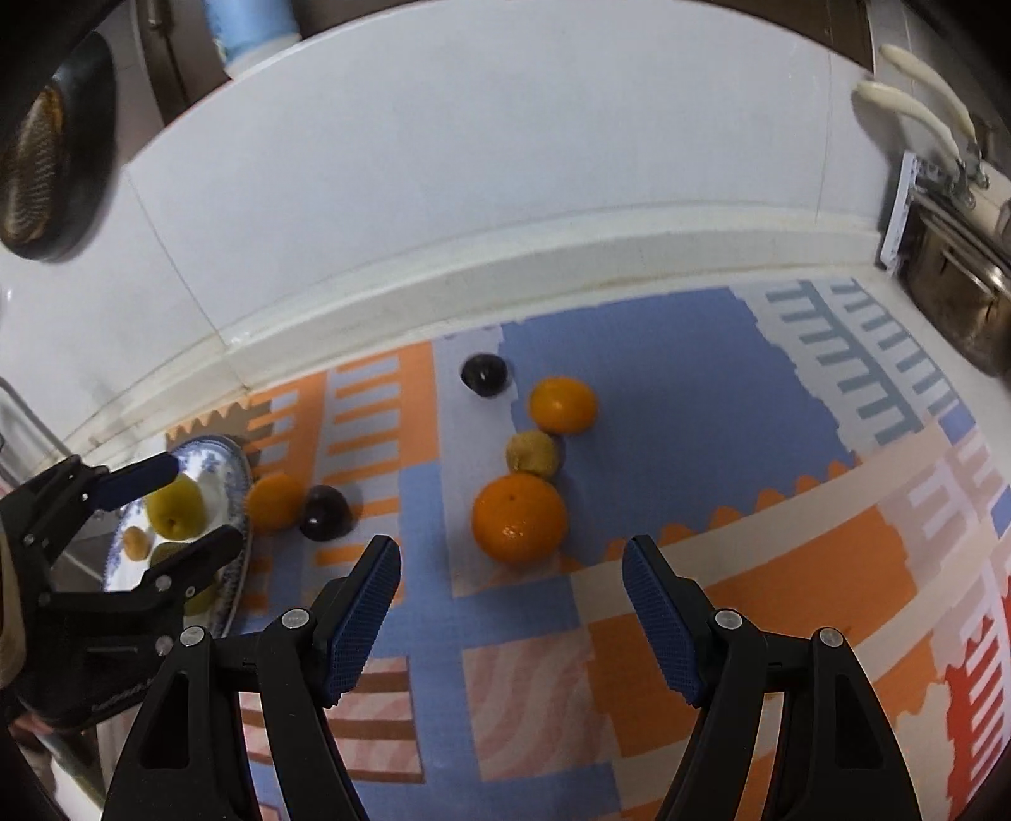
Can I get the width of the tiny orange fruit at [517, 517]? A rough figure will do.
Approx. 39 mm.
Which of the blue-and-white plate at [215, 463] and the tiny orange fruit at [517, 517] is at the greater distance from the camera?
The blue-and-white plate.
